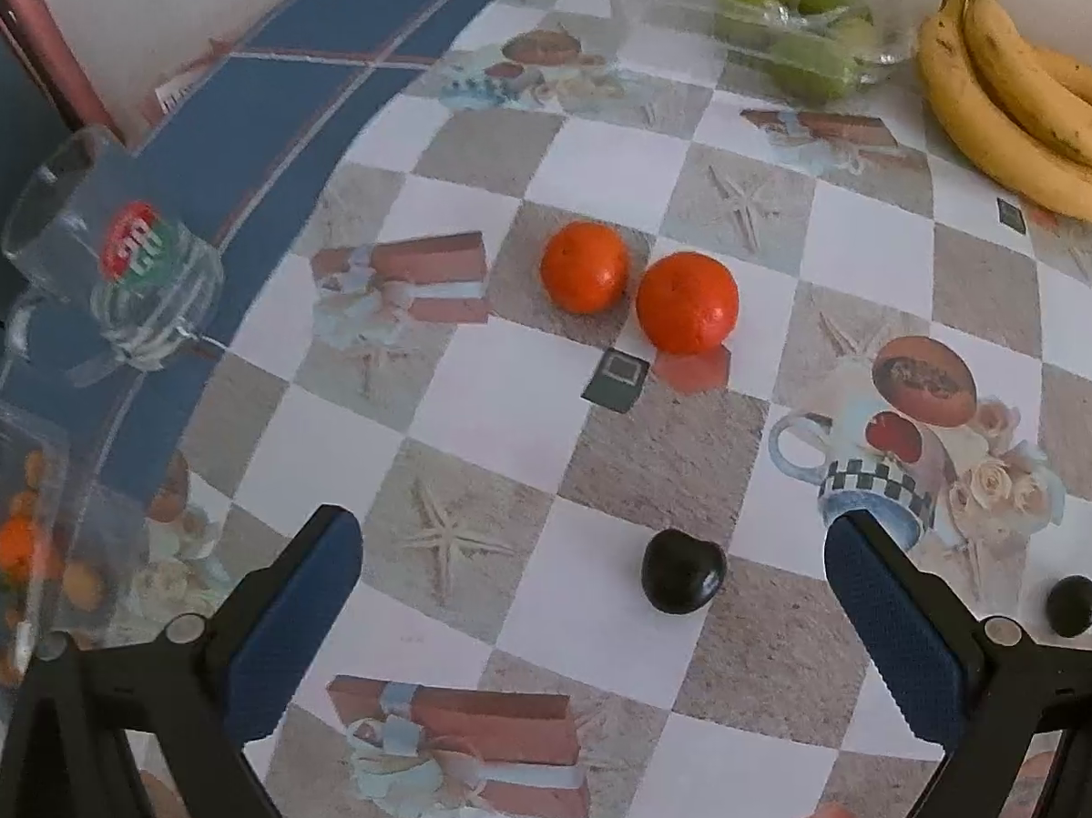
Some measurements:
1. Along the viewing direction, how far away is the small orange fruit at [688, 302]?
Roughly 7.9 inches from the viewpoint.
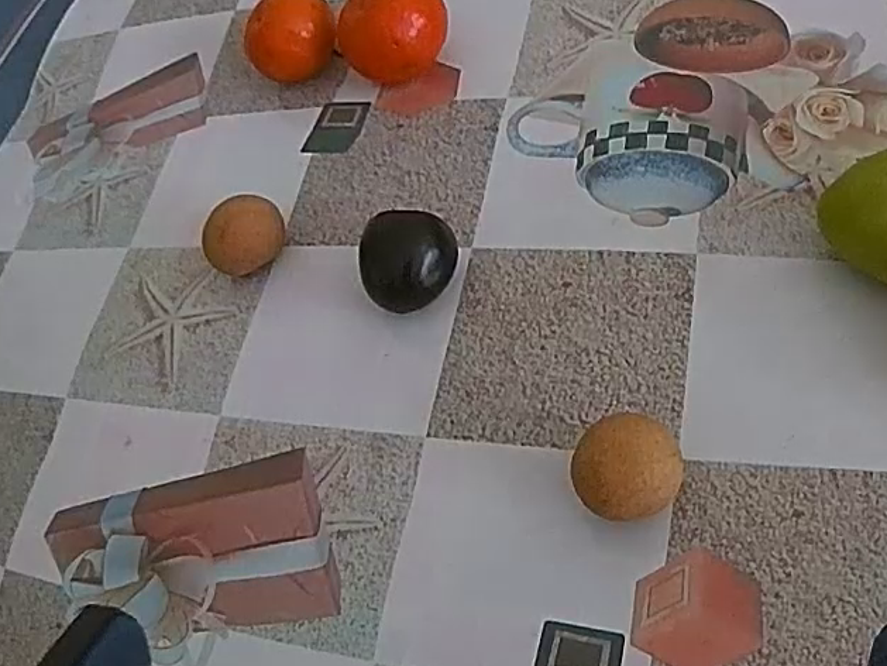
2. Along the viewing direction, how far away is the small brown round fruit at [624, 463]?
Roughly 7.5 inches from the viewpoint.
